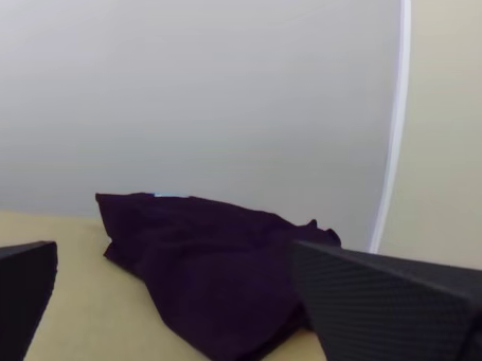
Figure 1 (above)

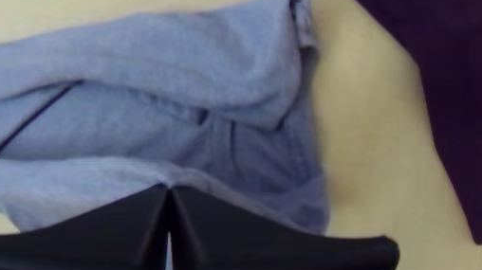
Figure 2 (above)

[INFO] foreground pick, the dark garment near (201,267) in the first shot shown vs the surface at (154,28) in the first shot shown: The dark garment near (201,267) in the first shot shown.
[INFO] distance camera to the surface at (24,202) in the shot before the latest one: 57.3 cm.
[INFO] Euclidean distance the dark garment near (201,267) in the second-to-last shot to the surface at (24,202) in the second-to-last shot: 42.1 cm.
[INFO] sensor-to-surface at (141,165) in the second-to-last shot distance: 61.8 cm.
